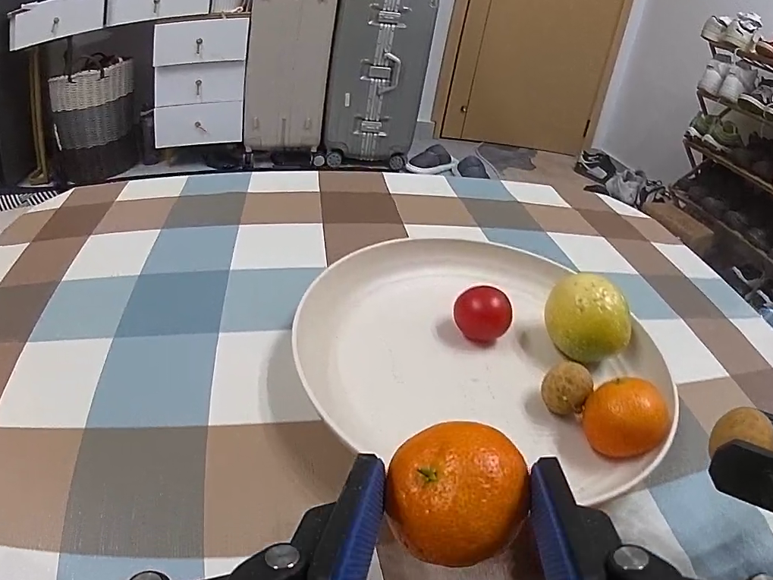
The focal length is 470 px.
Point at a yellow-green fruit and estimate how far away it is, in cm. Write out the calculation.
Location: (589, 317)
Endpoints: (566, 276), (607, 357)
Size in the image = √((607 − 566)² + (357 − 276)²) = 91 px
Physical size ≈ 5.1 cm
Distance = focal length × physical size / size in the image = 470 × 5.1 / 91 = 26.3 cm
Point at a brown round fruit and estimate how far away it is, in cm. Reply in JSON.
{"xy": [741, 433], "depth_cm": 14.1}
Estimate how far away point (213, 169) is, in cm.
155.8
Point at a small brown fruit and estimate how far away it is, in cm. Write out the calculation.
Location: (566, 387)
Endpoints: (550, 412), (580, 364)
Size in the image = √((580 − 550)² + (412 − 364)²) = 57 px
Physical size ≈ 2.8 cm
Distance = focal length × physical size / size in the image = 470 × 2.8 / 57 = 23.1 cm
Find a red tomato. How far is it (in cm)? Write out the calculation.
Location: (483, 314)
Endpoints: (465, 290), (500, 336)
Size in the image = √((500 − 465)² + (336 − 290)²) = 58 px
Physical size ≈ 3.1 cm
Distance = focal length × physical size / size in the image = 470 × 3.1 / 58 = 25.1 cm
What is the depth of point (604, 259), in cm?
39.6
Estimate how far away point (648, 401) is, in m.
0.20
